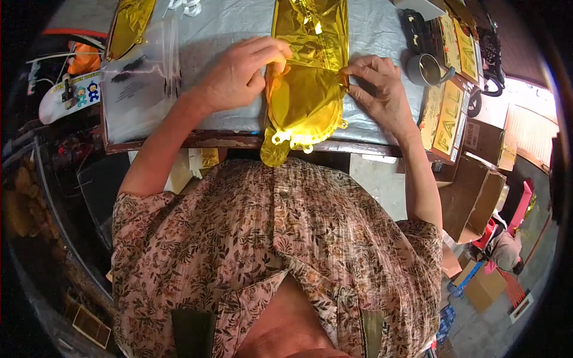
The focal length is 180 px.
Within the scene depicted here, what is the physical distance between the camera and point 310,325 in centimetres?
13.5

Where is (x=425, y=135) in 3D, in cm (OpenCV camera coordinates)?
(29.9, -9.0, 29.2)

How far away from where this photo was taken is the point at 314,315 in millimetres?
144

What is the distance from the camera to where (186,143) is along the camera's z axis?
295 mm

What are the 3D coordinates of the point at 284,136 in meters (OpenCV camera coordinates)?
(0.002, -0.061, 0.263)

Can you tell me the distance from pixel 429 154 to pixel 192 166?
106.6 cm

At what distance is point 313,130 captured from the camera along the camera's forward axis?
271 mm

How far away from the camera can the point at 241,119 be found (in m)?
0.29

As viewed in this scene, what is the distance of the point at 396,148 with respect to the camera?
0.30 meters

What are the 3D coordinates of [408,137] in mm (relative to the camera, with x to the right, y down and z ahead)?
(199, -65, 235)

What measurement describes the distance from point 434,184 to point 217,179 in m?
0.41

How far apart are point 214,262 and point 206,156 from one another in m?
0.86

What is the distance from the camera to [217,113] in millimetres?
291

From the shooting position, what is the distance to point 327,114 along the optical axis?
26.8 centimetres

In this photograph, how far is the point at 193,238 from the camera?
200 millimetres
